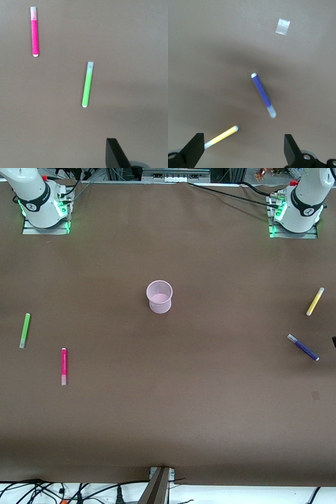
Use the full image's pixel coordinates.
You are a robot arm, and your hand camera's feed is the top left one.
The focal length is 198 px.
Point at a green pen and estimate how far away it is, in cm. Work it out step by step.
Pixel: (87, 84)
Edge pixels: (84, 107), (90, 61)
Span in pixels = √((90 - 84)² + (107 - 61)²) = 46 px
Actual span ≈ 13.3 cm
Distance from the camera = focal length · actual span / span in pixels = 198 · 13.3 / 46 = 57.2 cm
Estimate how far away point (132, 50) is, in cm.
54.5
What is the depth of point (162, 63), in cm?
54.9
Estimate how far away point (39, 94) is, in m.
0.576
